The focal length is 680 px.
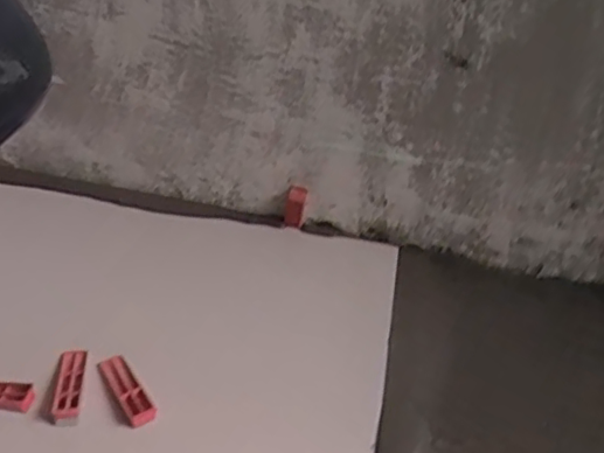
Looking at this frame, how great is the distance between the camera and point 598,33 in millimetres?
520

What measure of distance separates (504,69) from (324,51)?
15.3 cm

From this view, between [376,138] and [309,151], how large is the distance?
0.068 meters

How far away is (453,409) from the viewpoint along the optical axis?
0.568 meters

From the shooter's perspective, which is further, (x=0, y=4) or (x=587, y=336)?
(x=587, y=336)

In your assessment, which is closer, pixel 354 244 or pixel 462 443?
pixel 462 443

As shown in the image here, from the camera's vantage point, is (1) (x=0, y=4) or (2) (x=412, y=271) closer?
(1) (x=0, y=4)

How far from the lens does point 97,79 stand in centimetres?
65.4

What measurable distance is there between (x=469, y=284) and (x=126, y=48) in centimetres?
39.9

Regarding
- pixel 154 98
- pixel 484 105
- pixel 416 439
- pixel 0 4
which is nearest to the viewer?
pixel 0 4

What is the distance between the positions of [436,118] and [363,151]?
0.252 ft

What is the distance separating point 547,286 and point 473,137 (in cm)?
18.2

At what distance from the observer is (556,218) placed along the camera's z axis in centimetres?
64.5

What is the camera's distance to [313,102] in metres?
0.626

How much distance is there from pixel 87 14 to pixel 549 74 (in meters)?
0.403

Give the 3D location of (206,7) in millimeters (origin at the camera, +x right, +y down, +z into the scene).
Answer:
(-82, -189, 588)

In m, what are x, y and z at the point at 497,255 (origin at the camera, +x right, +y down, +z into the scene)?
(0.199, 0.029, 0.691)

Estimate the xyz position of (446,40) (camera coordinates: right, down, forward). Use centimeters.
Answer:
(12.0, -15.4, 56.0)

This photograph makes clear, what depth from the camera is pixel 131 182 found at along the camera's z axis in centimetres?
72.6

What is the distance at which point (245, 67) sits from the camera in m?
0.616

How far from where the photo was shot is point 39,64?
16.06 inches

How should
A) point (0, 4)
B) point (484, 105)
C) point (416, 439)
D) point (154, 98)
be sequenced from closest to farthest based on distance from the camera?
point (0, 4) → point (416, 439) → point (484, 105) → point (154, 98)

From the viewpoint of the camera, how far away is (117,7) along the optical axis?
0.598m
